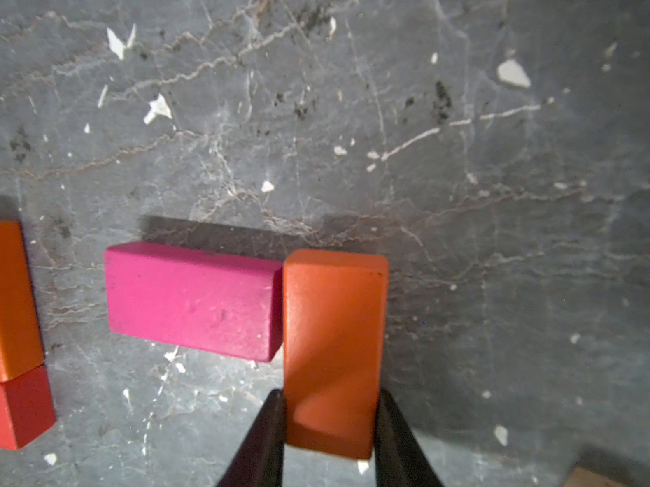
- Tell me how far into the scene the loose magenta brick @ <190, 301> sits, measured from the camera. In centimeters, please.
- About 9.2 centimetres.
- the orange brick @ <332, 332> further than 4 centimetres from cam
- Yes.
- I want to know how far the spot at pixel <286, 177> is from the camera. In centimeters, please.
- About 9.4 centimetres.
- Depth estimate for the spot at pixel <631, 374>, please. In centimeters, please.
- About 8.4 centimetres.
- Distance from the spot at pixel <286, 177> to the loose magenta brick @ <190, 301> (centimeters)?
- About 4.9 centimetres.
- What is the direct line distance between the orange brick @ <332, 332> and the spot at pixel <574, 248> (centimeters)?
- About 7.7 centimetres.
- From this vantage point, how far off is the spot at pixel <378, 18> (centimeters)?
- About 8.1 centimetres.
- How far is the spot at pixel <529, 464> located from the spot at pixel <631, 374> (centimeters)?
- About 4.3 centimetres.
